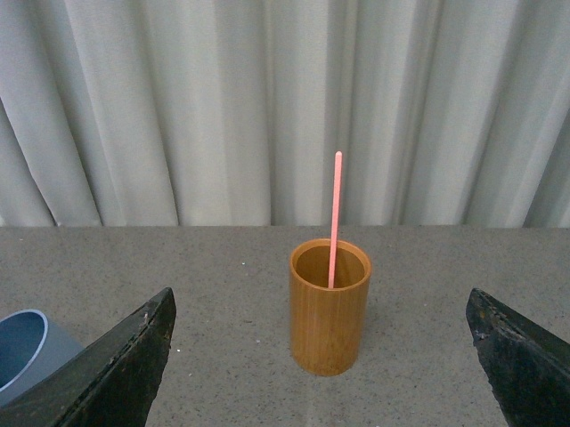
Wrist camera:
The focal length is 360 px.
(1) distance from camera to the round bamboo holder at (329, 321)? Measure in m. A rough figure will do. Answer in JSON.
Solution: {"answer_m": 0.34}
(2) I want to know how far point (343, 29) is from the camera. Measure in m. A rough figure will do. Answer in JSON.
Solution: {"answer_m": 0.51}
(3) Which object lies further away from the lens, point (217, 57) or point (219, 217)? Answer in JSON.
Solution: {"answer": "point (219, 217)"}
